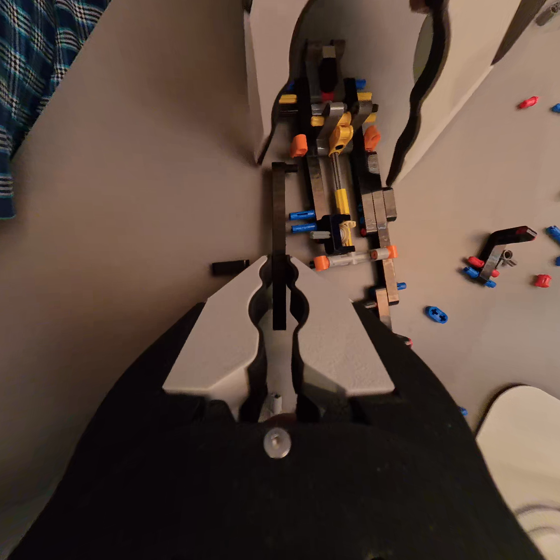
Operator: Okay, how far behind point (x=303, y=515) does the long black beam near (x=278, y=218) sit (meters)? Number only.
Robot: 0.104
Operator: Okay, how far behind point (x=489, y=52) does point (x=41, y=381) sit (meters)? Number only.
Robot: 0.047
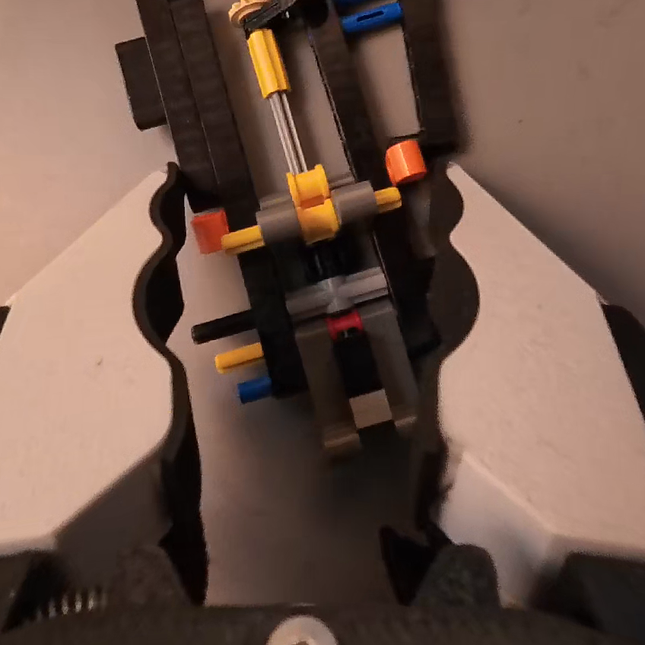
Operator: Okay, how far behind point (x=535, y=367) does point (x=319, y=55) sit (meters)? Number only.
Robot: 0.060
